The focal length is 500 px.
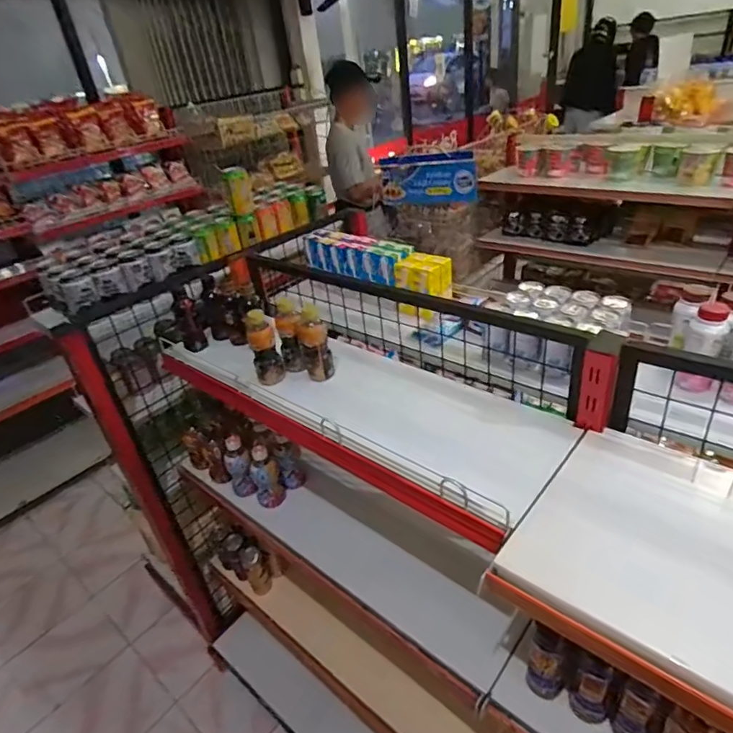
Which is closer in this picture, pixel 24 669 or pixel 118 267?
pixel 118 267

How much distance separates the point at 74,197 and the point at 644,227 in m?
2.308

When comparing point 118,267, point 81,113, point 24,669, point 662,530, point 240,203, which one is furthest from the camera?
point 81,113

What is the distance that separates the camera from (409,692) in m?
1.153

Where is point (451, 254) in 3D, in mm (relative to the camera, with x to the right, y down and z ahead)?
(360, -474, 2118)

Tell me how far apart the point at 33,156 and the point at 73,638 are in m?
1.883

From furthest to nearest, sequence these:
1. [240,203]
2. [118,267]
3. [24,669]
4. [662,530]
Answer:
1. [24,669]
2. [240,203]
3. [118,267]
4. [662,530]

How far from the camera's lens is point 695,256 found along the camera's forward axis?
1802 millimetres

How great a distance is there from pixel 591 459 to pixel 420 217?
1544mm

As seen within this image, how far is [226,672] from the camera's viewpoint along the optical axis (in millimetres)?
1562

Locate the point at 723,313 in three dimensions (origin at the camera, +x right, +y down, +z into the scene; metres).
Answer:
(0.531, -0.078, 0.741)

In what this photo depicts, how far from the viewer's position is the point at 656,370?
2.975 feet

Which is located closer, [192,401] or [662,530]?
[662,530]

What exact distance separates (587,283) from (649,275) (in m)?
0.443

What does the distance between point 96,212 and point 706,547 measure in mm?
2673

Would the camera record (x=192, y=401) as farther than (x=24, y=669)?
No

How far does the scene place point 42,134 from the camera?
6.811ft

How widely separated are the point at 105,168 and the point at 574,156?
2097mm

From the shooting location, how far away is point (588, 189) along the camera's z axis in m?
1.822

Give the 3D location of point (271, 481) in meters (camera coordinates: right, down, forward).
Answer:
(-0.204, 0.247, 1.069)

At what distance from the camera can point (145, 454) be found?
1.296 metres

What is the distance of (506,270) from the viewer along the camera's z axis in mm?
2452

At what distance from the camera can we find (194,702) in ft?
4.933
